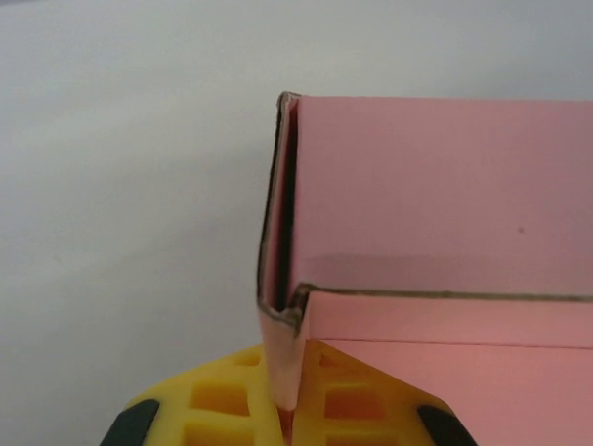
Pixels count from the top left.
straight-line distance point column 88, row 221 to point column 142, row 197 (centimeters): 3
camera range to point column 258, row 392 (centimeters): 7
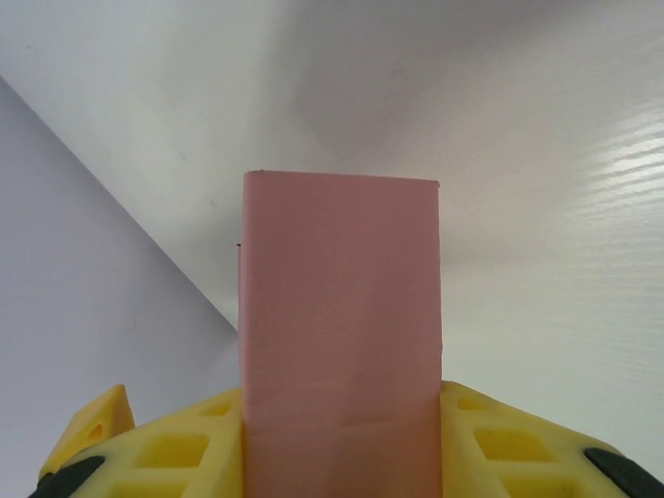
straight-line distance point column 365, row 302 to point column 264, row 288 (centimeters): 2
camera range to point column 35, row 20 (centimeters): 35
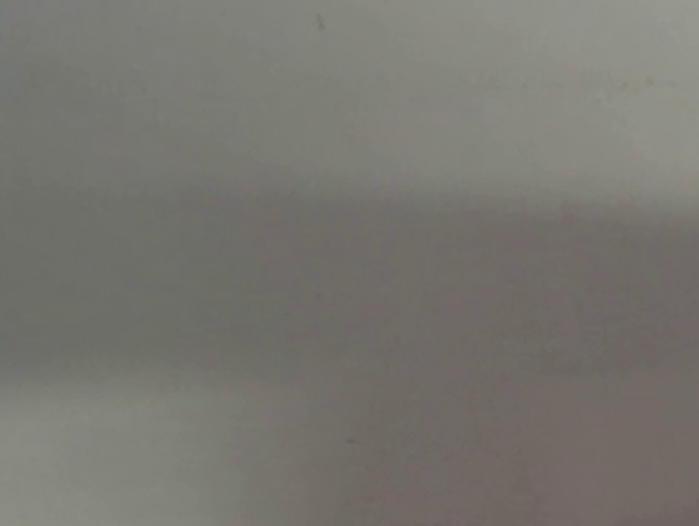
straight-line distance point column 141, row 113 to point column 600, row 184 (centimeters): 11
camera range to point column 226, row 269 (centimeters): 21
